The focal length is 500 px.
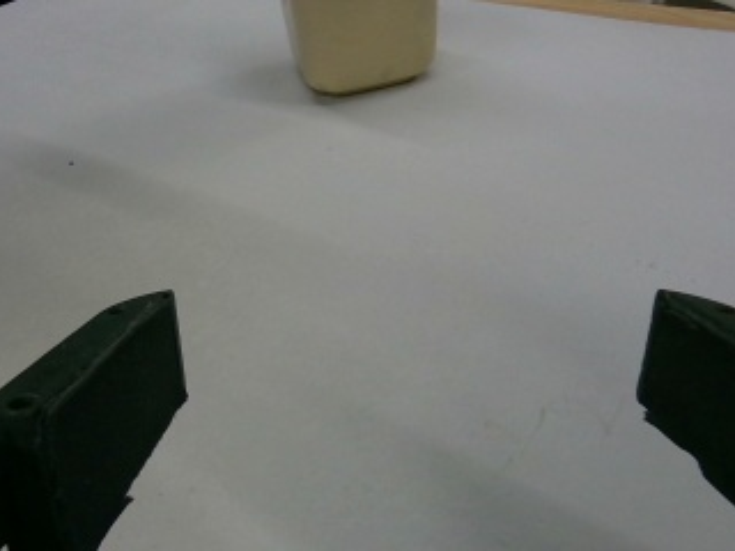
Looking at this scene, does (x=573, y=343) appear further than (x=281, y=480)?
Yes

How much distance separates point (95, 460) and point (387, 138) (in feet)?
0.732

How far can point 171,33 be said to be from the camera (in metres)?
0.401

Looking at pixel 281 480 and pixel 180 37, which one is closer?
pixel 281 480

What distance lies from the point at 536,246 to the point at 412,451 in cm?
9.9

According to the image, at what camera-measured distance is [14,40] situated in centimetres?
42.2

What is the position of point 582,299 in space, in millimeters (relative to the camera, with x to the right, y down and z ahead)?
(77, 9, 179)

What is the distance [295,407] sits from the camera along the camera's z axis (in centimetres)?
15.9

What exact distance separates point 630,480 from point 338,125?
8.54 inches

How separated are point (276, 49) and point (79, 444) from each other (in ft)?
1.141

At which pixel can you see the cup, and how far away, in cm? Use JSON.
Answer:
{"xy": [364, 40], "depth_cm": 27.1}

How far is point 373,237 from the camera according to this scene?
0.693ft

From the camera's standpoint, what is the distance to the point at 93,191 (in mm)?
253

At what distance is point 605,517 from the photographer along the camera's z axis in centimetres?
12.9

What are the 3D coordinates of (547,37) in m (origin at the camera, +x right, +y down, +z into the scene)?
(0.119, -0.158, 0.330)

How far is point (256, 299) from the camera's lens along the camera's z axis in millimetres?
193

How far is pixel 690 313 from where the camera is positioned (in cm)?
8.2

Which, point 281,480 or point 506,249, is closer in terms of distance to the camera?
point 281,480
